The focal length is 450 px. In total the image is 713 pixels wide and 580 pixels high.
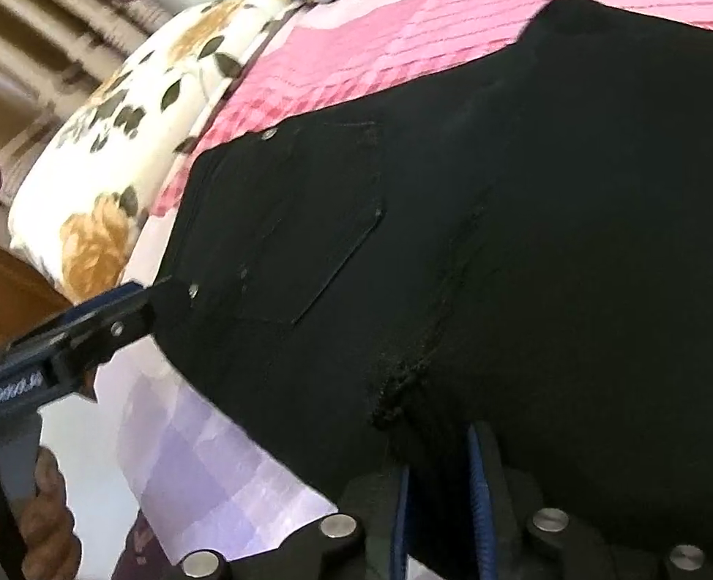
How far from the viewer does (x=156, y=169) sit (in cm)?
61.2

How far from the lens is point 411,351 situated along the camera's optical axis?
15.2 centimetres

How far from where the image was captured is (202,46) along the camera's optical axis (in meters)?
0.633

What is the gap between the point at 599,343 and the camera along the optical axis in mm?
108

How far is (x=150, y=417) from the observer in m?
0.296

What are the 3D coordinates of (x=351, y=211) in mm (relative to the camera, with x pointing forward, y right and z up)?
(205, -3, 36)

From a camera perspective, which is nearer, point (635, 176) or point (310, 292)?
point (635, 176)

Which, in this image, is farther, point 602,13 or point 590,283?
point 602,13

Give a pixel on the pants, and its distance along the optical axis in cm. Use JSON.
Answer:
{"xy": [693, 278], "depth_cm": 9.5}

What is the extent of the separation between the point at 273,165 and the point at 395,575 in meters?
0.236

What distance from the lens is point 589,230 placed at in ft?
0.404

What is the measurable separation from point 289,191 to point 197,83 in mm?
505

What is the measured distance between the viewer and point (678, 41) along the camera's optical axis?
0.120m

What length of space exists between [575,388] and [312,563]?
0.268ft

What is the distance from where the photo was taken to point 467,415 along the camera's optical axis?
0.419ft

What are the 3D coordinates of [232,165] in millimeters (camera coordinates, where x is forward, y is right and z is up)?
(301, -89, 87)
